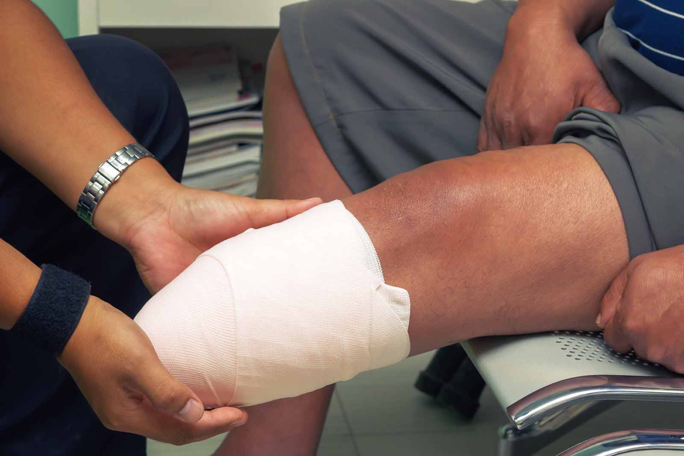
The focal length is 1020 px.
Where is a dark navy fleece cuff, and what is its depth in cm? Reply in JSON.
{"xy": [53, 310], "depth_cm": 62.6}
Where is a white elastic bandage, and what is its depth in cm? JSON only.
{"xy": [279, 312], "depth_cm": 63.6}
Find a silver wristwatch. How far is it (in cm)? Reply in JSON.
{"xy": [107, 178], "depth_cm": 75.0}
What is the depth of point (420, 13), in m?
0.86
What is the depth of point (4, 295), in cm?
61.8
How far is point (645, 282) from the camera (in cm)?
62.4
